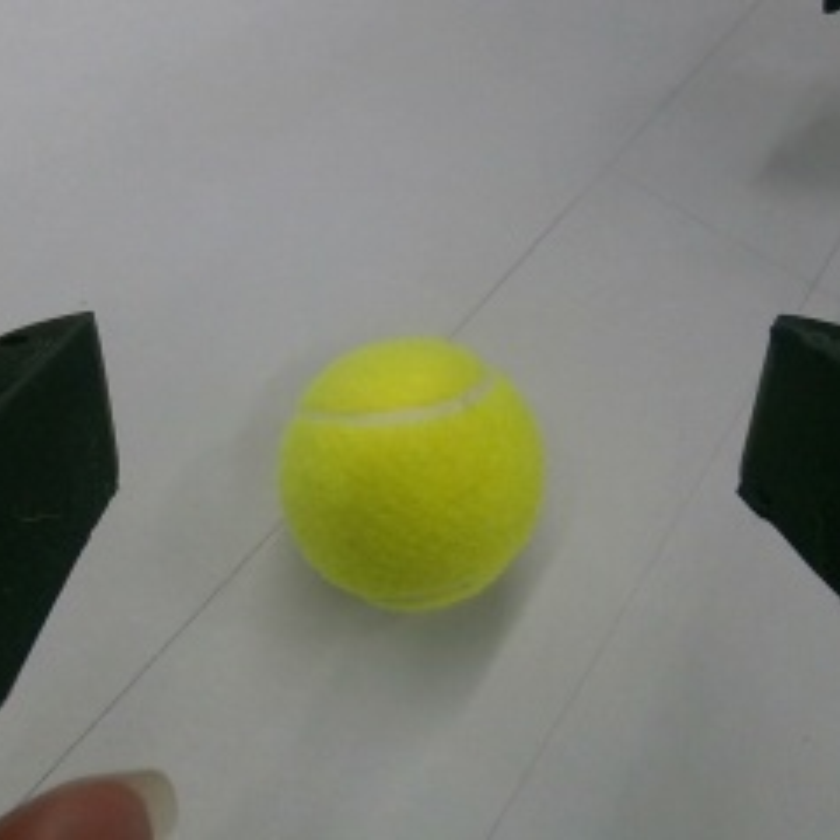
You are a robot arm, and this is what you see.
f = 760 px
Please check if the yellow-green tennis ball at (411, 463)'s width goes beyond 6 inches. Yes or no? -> No.
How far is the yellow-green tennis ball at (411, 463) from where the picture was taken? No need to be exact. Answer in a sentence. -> The camera depth at the yellow-green tennis ball at (411, 463) is 6 inches.
